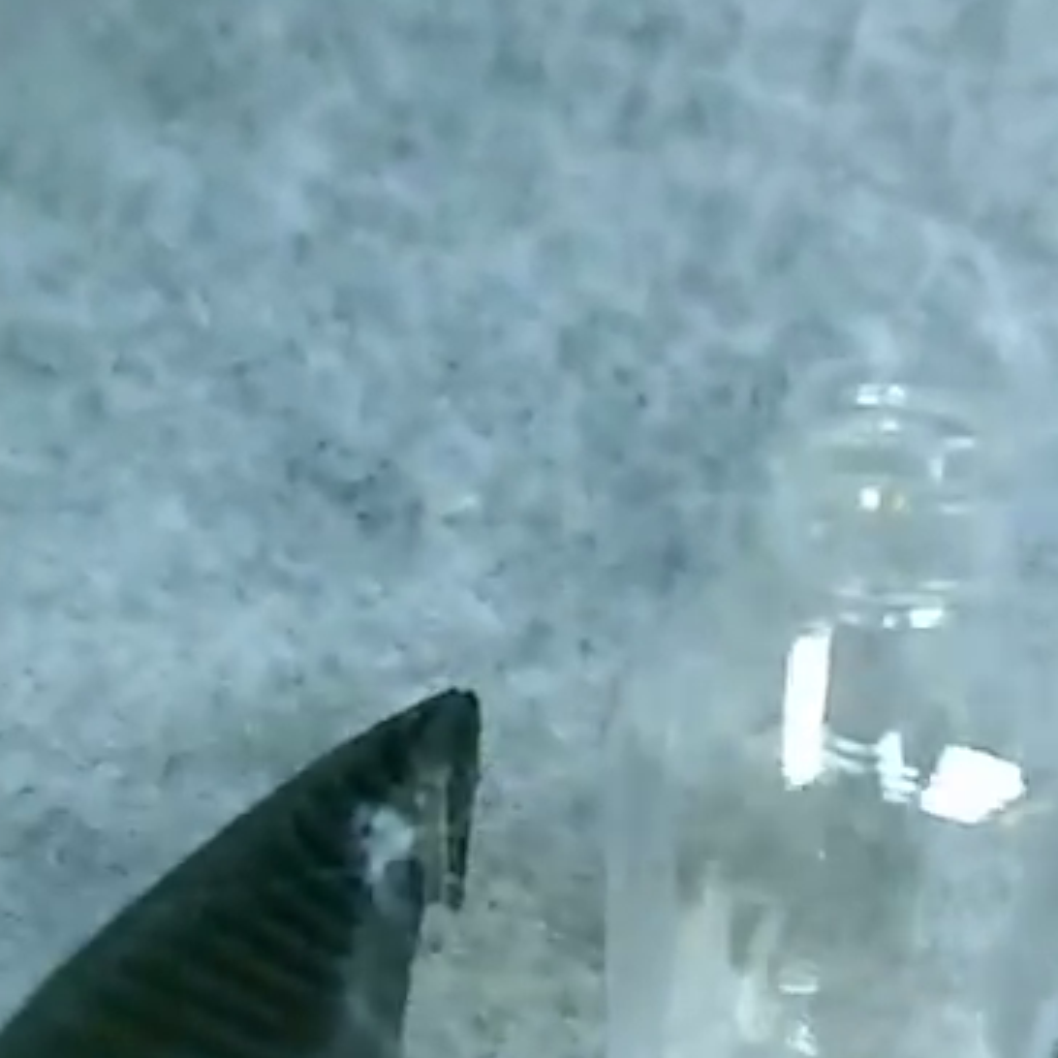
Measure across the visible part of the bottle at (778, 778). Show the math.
Real size ≈ 4.2 cm
Edge pixels: (611, 778), (1056, 778)
Apparent size = 1056 - 611 = 445 px
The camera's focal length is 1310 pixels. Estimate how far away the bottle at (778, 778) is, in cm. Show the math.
Depth = focal length · real size / apparent size = 1310 · 4.2 / 445 = 12.4 cm
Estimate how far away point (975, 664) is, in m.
0.122
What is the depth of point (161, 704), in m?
0.132
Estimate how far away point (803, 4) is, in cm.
10.2
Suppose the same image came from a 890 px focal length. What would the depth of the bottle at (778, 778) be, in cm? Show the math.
Depth = focal length · real size / apparent size = 890 · 4.2 / 445 = 8.4 cm
